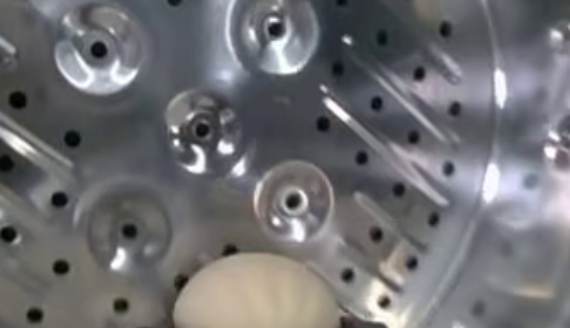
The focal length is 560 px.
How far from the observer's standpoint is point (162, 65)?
228 millimetres

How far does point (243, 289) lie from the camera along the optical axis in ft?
0.742

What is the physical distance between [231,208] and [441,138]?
0.346 feet

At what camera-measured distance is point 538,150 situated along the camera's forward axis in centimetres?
26.1

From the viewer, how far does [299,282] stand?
0.232 metres

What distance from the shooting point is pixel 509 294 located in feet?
0.819

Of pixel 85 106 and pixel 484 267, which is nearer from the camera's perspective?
pixel 85 106

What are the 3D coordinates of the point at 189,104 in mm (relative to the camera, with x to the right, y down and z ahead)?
(-40, -24, 232)

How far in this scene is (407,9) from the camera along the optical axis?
0.261 meters

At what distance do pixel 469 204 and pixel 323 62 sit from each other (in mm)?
101

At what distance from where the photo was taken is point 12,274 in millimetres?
213

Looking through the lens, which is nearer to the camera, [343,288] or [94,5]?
[94,5]

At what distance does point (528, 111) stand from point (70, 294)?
218 mm

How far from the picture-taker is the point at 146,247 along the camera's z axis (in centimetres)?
23.1

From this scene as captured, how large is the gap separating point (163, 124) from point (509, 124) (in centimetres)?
16.1

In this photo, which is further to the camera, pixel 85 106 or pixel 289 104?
pixel 289 104

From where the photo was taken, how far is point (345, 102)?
255 millimetres

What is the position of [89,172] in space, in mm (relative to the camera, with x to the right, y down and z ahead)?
(-79, 3, 221)

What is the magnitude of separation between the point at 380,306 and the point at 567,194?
9.6 cm

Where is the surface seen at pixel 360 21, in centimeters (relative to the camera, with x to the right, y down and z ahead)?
(3.2, -6.2, 25.4)

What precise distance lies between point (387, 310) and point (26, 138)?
18.0 centimetres
